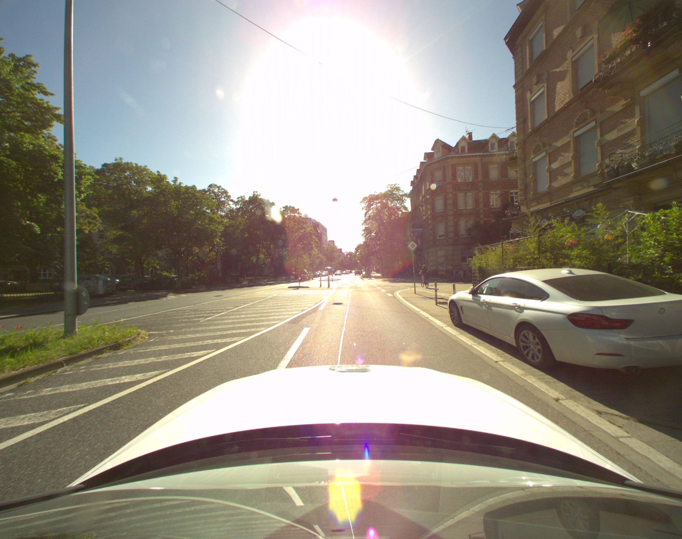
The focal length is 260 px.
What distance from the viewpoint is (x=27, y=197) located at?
15639mm

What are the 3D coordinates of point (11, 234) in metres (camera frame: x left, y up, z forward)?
(18.59, 1.82, 14.21)

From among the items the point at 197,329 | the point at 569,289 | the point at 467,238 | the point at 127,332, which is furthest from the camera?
the point at 467,238

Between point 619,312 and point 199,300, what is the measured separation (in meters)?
16.3

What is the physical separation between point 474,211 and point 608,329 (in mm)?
33223

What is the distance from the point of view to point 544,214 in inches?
552

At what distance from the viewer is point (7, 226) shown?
13.9 metres

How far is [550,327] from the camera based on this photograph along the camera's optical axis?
3.56 meters

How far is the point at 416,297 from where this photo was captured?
1315cm

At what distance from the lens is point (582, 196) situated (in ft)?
37.7

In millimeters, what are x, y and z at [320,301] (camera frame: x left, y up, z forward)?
(1209, -1578, 12094)

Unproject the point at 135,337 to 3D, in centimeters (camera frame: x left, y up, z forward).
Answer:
(455, -148, 551)

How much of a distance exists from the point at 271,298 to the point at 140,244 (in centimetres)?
2334

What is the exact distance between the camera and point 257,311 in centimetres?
928

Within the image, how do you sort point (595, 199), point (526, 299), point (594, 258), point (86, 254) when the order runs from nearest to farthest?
point (526, 299) → point (594, 258) → point (595, 199) → point (86, 254)

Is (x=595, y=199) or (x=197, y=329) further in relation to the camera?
(x=595, y=199)

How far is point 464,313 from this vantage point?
20.3ft

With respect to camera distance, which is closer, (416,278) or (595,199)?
(595,199)

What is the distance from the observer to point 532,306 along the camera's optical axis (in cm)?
392

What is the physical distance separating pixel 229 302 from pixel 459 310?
1041 centimetres

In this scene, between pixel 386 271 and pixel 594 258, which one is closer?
pixel 594 258

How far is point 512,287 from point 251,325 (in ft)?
20.5

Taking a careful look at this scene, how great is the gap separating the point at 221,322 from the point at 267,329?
1818 mm
